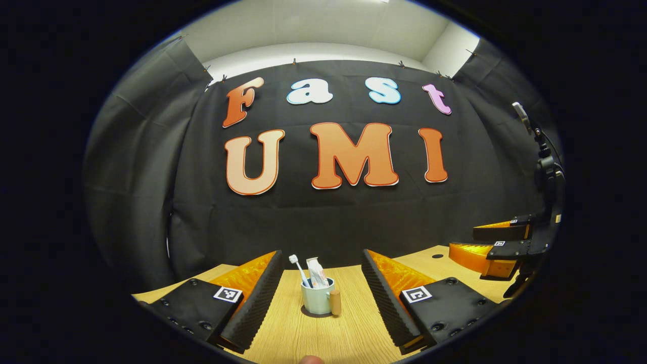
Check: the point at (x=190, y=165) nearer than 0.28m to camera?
Nope
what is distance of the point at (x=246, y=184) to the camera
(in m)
0.639m
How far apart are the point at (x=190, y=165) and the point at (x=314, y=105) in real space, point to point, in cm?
72.5cm
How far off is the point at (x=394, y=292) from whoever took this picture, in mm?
74mm
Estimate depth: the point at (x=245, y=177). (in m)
0.642m
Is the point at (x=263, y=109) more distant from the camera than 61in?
Nope
